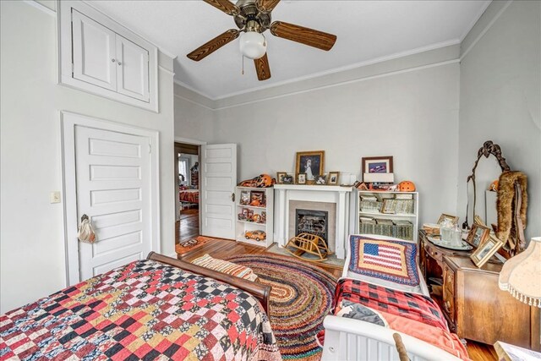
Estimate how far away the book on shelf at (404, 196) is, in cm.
279.3
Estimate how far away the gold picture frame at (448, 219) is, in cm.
233.9
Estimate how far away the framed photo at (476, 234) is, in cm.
173.7
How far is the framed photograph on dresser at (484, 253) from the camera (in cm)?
144.7
